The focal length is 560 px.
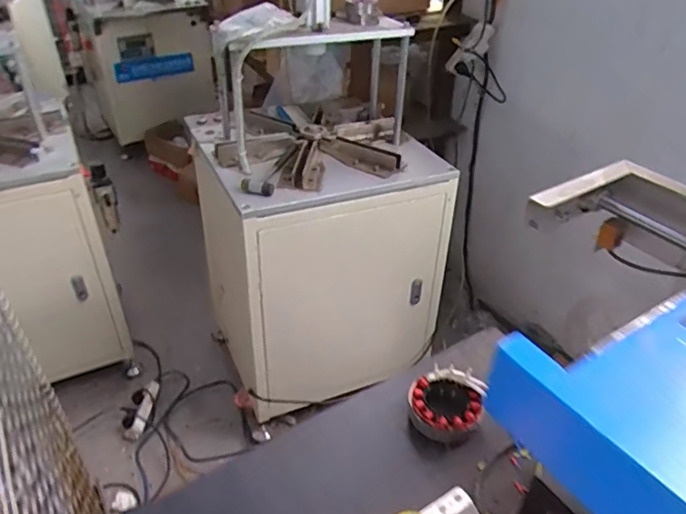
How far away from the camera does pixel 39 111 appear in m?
1.68

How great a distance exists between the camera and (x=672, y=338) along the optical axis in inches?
11.34

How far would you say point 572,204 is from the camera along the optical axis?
1.811 ft

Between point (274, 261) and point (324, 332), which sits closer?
point (274, 261)

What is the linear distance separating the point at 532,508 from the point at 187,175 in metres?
2.44

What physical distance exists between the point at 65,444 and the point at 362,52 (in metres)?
1.26

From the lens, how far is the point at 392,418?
0.68 meters

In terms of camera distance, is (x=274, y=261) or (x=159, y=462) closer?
(x=274, y=261)

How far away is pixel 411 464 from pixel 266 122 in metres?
1.05

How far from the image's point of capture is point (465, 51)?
162.0 centimetres

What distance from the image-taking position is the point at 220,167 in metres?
1.29

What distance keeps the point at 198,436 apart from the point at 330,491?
1.09m

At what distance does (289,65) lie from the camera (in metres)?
1.77

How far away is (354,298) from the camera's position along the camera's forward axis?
1.45 metres

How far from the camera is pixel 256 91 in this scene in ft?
8.74

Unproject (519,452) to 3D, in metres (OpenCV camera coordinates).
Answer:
(0.202, 0.225, 0.645)

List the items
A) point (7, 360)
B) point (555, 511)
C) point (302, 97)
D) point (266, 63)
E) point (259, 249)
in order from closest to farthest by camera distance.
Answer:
1. point (555, 511)
2. point (7, 360)
3. point (259, 249)
4. point (302, 97)
5. point (266, 63)

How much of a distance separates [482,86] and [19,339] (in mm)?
1424

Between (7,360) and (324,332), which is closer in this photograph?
(7,360)

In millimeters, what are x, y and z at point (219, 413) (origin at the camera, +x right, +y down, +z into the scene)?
(-364, 463, 1656)

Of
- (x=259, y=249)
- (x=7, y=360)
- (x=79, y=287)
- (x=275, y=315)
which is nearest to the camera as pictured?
(x=7, y=360)

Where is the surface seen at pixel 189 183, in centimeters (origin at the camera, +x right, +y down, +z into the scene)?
(-74.9, -36.0, 273.6)

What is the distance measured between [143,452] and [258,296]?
58.1cm
